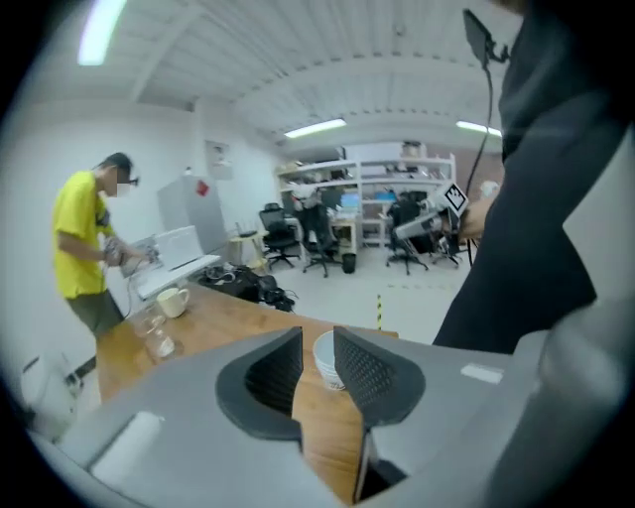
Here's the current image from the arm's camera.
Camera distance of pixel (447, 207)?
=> 25 cm
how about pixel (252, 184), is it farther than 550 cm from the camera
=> no
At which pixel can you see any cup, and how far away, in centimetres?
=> (324, 358), 24 cm
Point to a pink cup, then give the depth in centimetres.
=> This photo doesn't show any pink cup.
